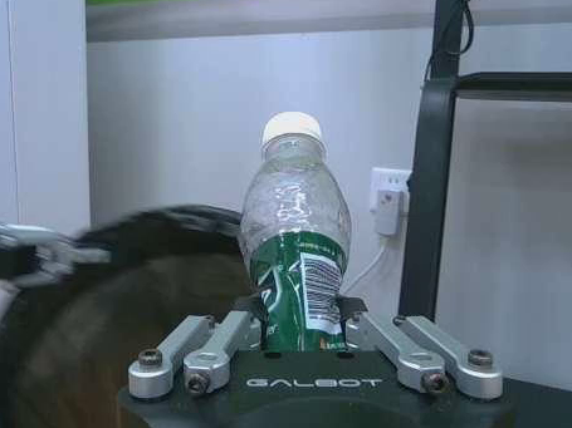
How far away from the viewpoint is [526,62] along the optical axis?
2.675 ft

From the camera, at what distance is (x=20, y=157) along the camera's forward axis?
2.517 feet

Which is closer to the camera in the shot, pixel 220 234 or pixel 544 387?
pixel 220 234

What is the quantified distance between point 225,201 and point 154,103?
286 mm

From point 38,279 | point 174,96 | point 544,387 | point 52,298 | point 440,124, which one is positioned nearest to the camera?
point 38,279

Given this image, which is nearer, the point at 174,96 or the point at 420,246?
the point at 420,246

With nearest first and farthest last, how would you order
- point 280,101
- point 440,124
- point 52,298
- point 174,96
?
point 52,298, point 440,124, point 280,101, point 174,96

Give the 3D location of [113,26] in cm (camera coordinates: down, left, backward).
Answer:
(-43.9, 40.3, -112.3)

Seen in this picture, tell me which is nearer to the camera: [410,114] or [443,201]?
[443,201]

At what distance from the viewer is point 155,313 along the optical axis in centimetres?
43.0

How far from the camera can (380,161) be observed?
939mm

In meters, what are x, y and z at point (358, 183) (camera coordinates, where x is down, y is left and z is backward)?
(-0.059, -0.141, -0.964)

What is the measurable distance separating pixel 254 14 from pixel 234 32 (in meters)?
0.056

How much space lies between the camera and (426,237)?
644mm

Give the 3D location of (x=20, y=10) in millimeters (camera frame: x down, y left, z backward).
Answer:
(-315, 410, -733)

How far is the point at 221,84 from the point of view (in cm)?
104.2

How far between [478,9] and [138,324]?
75.1cm

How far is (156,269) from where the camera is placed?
0.439 meters

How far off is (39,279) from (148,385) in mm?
276

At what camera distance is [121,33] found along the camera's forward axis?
111.8 centimetres

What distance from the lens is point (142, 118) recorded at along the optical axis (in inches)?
44.83

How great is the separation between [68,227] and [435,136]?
0.649 meters

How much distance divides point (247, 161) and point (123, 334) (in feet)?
2.207
